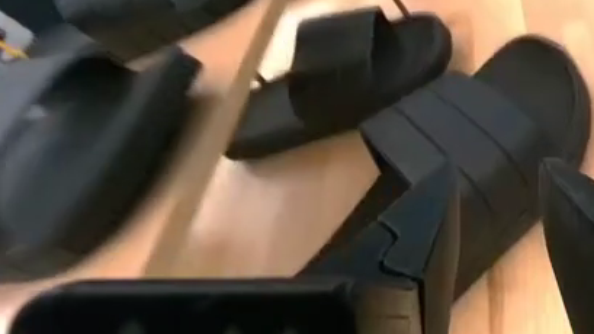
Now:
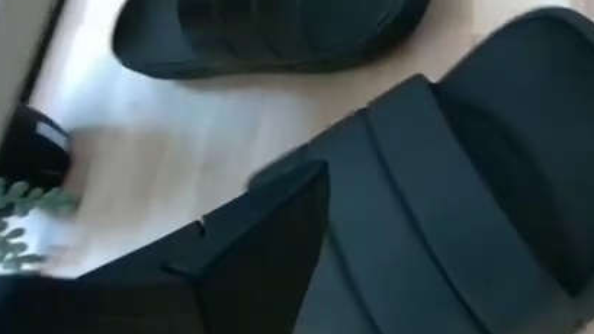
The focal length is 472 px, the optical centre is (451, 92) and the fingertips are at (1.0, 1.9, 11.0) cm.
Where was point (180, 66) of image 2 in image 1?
[278, 133]
